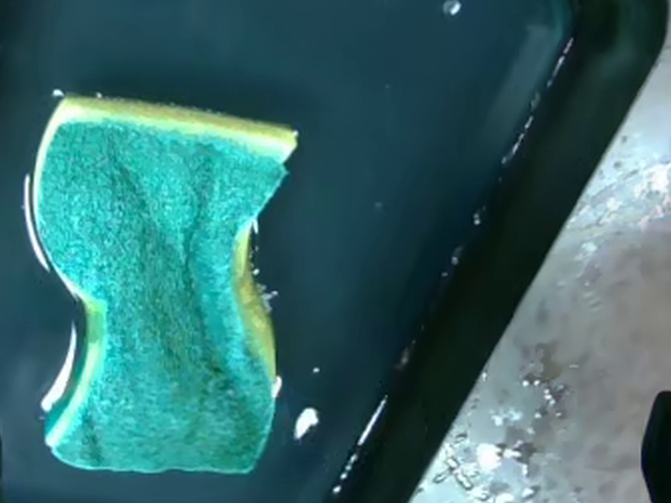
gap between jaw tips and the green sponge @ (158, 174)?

9.9 centimeters

